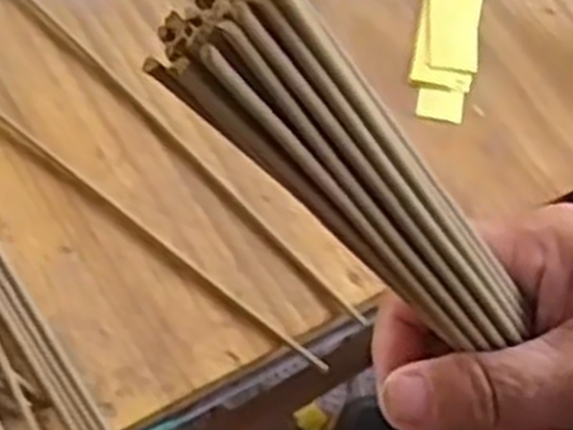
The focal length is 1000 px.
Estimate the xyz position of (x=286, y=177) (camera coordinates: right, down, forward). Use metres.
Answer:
(0.000, -0.009, 0.241)

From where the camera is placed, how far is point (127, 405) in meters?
0.38

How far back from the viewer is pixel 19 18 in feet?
1.49

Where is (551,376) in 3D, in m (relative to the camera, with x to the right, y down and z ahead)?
(0.067, 0.041, 0.250)

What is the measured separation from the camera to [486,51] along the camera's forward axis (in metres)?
0.46

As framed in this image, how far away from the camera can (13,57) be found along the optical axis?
44.6 centimetres

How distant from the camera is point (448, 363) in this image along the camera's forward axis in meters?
0.26

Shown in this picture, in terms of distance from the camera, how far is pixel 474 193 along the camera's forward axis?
42.6 centimetres

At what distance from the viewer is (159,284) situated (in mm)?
401

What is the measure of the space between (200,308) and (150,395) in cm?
4.1

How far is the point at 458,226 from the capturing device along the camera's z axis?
0.25 m

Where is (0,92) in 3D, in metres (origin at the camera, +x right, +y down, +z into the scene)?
(-0.124, -0.053, 0.437)

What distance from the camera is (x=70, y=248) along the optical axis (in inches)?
15.96
